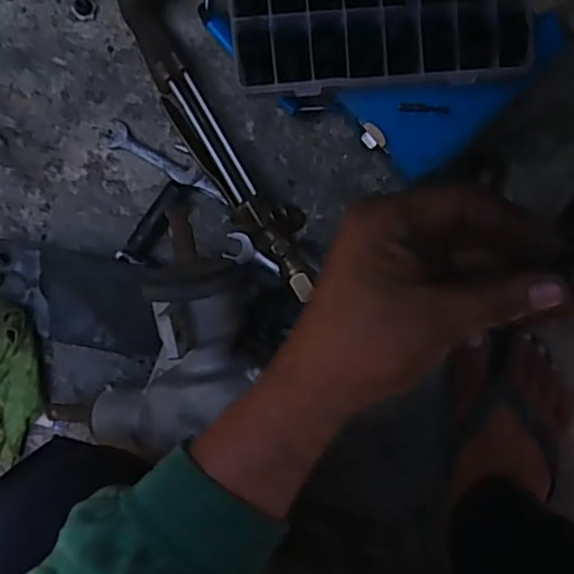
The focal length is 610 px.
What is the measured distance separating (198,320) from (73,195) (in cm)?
20.7

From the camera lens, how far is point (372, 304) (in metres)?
0.254

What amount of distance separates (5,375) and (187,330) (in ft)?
0.803

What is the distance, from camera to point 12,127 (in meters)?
0.534

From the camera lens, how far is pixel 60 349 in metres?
0.566

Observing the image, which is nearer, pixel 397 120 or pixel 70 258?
pixel 397 120

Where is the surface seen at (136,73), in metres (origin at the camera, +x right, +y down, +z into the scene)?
(-0.122, -0.174, 0.517)

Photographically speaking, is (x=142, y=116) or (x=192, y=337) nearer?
(x=192, y=337)

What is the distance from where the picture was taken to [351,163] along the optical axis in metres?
0.495

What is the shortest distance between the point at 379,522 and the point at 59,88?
46.8 cm

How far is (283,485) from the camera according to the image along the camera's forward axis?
284mm

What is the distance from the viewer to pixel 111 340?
539 millimetres

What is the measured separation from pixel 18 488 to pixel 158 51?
0.321 m

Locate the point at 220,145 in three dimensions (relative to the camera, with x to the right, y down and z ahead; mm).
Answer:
(-51, -110, 486)

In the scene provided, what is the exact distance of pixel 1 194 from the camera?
0.553 metres

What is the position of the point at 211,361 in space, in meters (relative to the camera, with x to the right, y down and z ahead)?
(-0.052, 0.053, 0.436)

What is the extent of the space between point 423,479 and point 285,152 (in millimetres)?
315

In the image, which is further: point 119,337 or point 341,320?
point 119,337

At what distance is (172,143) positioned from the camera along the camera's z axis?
0.530 m

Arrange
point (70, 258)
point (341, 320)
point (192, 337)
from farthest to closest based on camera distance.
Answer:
point (70, 258)
point (192, 337)
point (341, 320)

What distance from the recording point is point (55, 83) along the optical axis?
20.28 inches

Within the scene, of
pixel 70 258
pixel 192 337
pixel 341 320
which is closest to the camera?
pixel 341 320

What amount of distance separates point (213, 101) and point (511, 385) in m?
0.340
